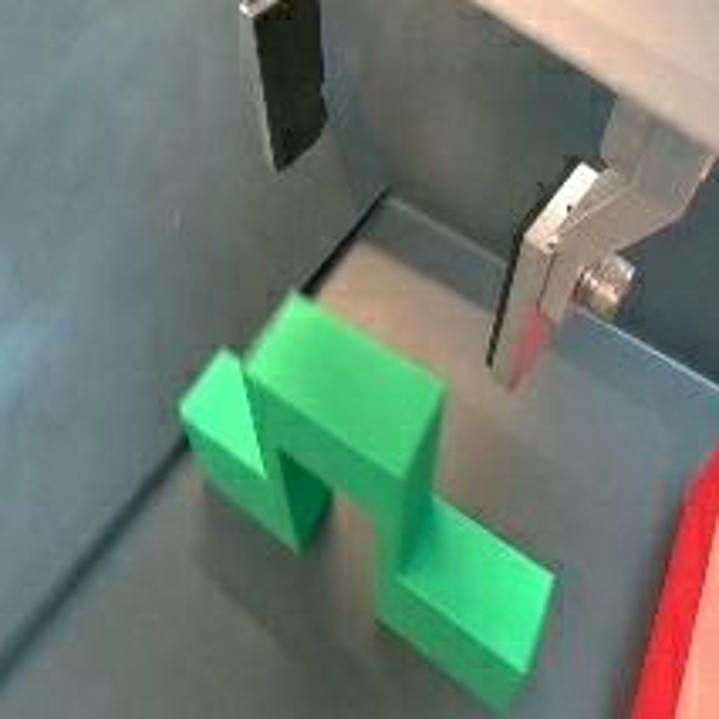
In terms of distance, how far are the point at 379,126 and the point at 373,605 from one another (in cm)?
22.9

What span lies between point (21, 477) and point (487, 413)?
0.729 feet

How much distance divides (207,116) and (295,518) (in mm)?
177

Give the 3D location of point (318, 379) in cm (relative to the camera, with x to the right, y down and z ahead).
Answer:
(-1.3, 0.5, 17.0)

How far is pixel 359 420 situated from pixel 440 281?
0.585ft

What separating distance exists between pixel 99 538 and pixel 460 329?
205 mm

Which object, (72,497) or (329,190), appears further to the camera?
(329,190)

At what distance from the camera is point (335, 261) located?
13.20 inches

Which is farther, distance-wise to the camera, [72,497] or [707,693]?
[72,497]

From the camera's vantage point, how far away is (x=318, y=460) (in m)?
0.18

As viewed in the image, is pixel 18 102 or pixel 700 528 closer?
pixel 700 528

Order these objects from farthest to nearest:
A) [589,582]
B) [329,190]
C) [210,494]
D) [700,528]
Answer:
1. [329,190]
2. [210,494]
3. [589,582]
4. [700,528]

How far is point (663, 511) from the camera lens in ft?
0.82

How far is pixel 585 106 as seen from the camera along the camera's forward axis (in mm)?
270

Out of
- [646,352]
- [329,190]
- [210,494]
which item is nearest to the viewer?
[210,494]

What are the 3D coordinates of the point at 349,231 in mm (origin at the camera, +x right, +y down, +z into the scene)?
(-6, -62, 339)

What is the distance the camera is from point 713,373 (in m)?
0.28

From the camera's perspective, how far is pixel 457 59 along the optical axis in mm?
301

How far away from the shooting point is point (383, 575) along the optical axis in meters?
0.20

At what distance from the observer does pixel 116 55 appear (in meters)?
0.27

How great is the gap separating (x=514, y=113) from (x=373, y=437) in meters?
0.20

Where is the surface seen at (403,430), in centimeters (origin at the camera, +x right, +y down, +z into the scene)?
(1.3, 1.6, 16.0)

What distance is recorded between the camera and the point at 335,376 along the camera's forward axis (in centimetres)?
17.0
